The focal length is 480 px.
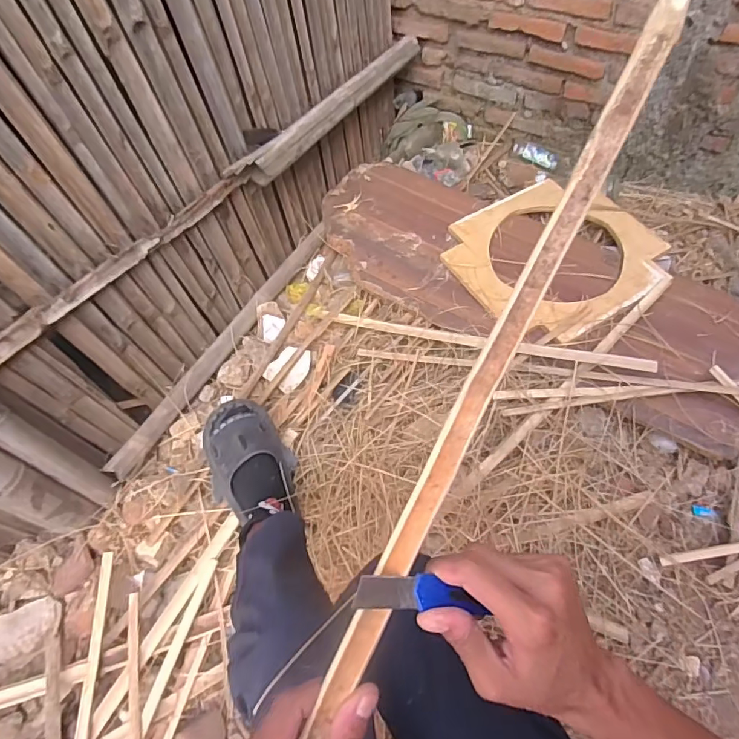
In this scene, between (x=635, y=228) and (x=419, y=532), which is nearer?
(x=419, y=532)

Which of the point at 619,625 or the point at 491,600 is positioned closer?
the point at 491,600

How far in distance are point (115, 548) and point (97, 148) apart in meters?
0.69

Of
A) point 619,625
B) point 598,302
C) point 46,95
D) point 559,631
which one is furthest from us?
point 598,302

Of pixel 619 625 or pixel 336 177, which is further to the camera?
pixel 336 177

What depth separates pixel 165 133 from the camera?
88.5 cm

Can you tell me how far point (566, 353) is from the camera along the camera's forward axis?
972 millimetres

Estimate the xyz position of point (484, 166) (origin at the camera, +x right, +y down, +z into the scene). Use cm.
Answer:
(35.5, -61.4, 141.7)

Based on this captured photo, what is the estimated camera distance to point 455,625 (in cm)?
28.8

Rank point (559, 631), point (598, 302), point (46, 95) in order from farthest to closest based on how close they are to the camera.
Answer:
point (598, 302), point (46, 95), point (559, 631)

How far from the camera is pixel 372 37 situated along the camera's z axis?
4.148 feet

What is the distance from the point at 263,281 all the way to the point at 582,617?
3.514ft

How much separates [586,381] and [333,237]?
0.74 m

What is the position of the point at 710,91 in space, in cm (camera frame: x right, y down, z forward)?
(84.5, -68.7, 110.0)

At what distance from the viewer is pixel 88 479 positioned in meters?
0.94

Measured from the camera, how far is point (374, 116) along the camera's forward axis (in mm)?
1438

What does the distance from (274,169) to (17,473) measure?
2.388ft

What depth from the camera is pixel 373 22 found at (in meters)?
1.24

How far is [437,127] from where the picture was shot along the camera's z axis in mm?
1494

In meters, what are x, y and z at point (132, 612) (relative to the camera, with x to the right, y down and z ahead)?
(-0.378, 0.396, 0.830)

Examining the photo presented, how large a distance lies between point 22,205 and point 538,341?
0.94 m

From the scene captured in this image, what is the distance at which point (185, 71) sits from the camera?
877mm

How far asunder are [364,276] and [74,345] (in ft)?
2.05
